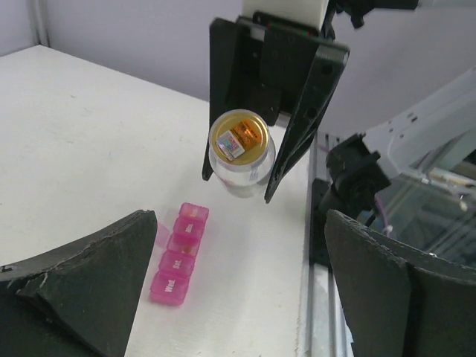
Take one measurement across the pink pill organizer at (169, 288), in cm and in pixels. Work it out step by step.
Physical size ≈ 3.6 cm
Edges: (166, 250), (195, 259)
Apparent size = √((195 - 166)² + (259 - 250)²) = 30 px
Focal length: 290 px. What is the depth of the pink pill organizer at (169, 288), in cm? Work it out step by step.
Distance = focal length · physical size / apparent size = 290 · 3.6 / 30 = 34.8 cm
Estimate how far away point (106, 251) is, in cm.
9.6
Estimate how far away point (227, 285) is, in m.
0.363
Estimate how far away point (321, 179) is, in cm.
57.4
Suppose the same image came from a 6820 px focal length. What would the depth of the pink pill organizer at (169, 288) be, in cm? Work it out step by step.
Distance = focal length · physical size / apparent size = 6820 · 3.6 / 30 = 818.4 cm
